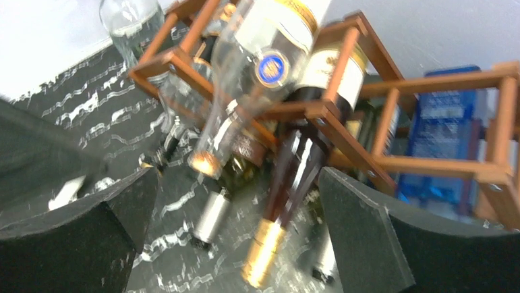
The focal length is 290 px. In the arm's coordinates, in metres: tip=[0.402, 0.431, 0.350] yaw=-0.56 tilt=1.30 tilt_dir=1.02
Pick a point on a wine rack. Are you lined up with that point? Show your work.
Wine rack: at (504, 190)
Going straight down, the gripper lands at: (242, 234)
Error right in the picture ≈ 0.219 m
Error up in the picture ≈ 0.011 m
Picture right, in the arm's axes = (cos(yaw), sin(yaw)) = (cos(-0.56), sin(-0.56)) = (0.847, -0.531)
Picture up, in the arm's axes = (-sin(yaw), cos(yaw)) = (0.531, 0.847)
Move = error right × picture right + error up × picture up = 0.219 × (0.847, -0.531) + 0.011 × (0.531, 0.847) = (0.191, -0.107) m
Target = tip + move = (0.402, 0.431) + (0.191, -0.107) = (0.593, 0.324) m
Distance to move = √(0.191² + (-0.107)²) = 0.219 m
Lined up (within 0.02 m)? 0.219 ≥ 0.02, so no
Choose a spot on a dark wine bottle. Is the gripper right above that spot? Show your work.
Dark wine bottle: at (305, 147)
Going straight down, the gripper lands at: (242, 234)
Error right in the picture ≈ 0.072 m
Error up in the picture ≈ 0.076 m
Picture right, in the arm's axes = (cos(yaw), sin(yaw)) = (cos(-0.56), sin(-0.56)) = (0.847, -0.531)
Picture up, in the arm's axes = (-sin(yaw), cos(yaw)) = (0.531, 0.847)
Move = error right × picture right + error up × picture up = 0.072 × (0.847, -0.531) + 0.076 × (0.531, 0.847) = (0.101, 0.026) m
Target = tip + move = (0.402, 0.431) + (0.101, 0.026) = (0.503, 0.457) m
Distance to move = √(0.101² + 0.026²) = 0.104 m
Lined up (within 0.02 m)? 0.104 ≥ 0.02, so no
